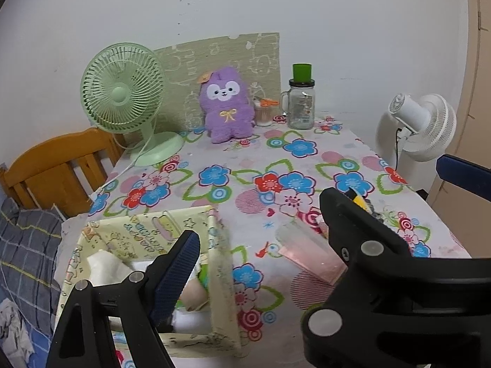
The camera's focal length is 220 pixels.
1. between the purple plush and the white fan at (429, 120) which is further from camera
The white fan is deeper.
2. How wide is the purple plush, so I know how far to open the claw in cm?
It measures about 12.9cm.
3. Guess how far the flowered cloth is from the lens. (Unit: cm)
Roughly 43.4cm from the viewpoint.
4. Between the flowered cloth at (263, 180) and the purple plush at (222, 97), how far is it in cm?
27.1cm or so.
